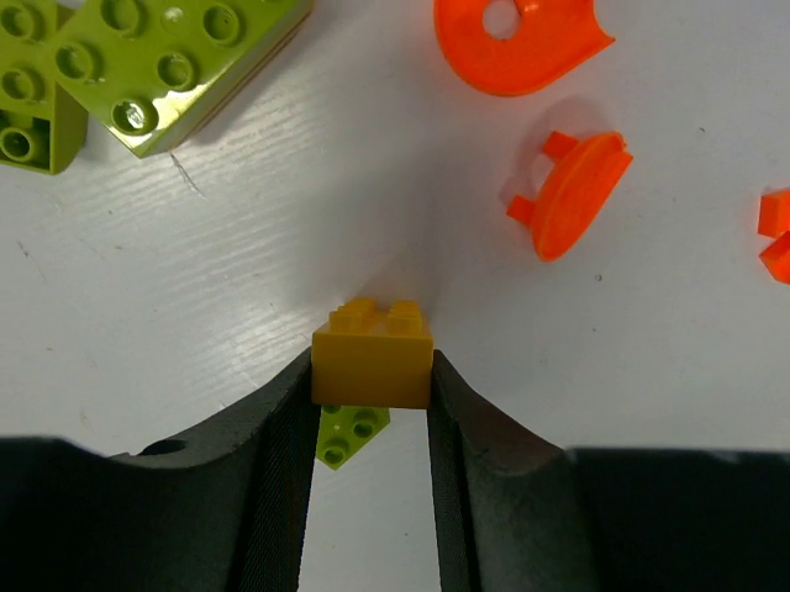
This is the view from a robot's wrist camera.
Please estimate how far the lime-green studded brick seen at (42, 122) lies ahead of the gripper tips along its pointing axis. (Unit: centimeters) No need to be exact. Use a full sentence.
The along-axis distance from the fingertips to the lime-green studded brick seen at (42, 122) works out to 5 cm.
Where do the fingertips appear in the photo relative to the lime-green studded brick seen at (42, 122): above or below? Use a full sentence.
The fingertips appear below the lime-green studded brick seen at (42, 122) in the photo.
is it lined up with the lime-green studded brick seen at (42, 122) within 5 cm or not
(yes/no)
no
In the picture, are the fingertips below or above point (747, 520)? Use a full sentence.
The fingertips appear above point (747, 520) in the picture.
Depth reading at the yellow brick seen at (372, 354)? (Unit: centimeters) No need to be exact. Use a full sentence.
Along the camera's viewing axis, the yellow brick seen at (372, 354) is 13 cm out.
